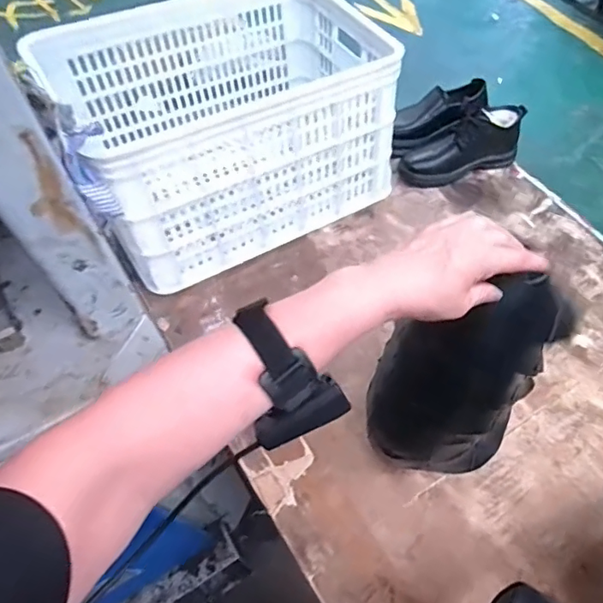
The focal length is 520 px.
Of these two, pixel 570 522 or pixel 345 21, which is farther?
pixel 345 21

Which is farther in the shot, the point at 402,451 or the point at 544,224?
the point at 544,224

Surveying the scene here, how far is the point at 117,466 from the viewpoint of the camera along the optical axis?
0.30m

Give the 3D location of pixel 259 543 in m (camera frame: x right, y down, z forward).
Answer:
(-0.096, 0.598, 1.292)

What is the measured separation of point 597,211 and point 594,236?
3.593 ft

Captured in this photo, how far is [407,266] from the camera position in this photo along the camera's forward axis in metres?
0.38

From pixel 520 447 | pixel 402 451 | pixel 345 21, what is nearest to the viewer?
pixel 402 451

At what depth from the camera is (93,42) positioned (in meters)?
0.93

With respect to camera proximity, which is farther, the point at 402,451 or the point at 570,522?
the point at 570,522

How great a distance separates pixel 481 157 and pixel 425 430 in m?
0.68

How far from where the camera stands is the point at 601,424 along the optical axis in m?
0.74

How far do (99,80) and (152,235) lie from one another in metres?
0.32

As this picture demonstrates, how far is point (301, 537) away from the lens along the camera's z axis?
70.4cm

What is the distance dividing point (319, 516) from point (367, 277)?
1.516ft

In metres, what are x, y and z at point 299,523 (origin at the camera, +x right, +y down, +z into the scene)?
(0.001, 0.307, 0.715)

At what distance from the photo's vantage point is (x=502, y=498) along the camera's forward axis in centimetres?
70.2

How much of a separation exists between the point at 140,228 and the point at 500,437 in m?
0.62

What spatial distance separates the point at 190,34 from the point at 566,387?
2.946 feet

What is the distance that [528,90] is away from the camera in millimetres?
2356

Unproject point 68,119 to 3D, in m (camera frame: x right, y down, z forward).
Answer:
(-0.283, -0.226, 0.723)

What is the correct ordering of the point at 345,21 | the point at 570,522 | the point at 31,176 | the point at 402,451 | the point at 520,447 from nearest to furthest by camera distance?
the point at 31,176
the point at 402,451
the point at 570,522
the point at 520,447
the point at 345,21

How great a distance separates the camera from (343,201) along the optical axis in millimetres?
1020

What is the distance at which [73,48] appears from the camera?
92.1 centimetres
